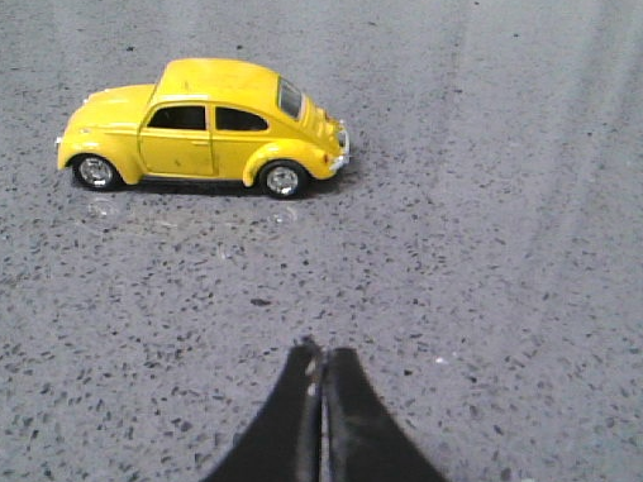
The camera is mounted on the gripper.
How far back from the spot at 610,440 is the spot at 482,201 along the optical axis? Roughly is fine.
3 inches
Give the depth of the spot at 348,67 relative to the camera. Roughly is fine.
13 inches
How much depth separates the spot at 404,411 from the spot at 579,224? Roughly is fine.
3 inches
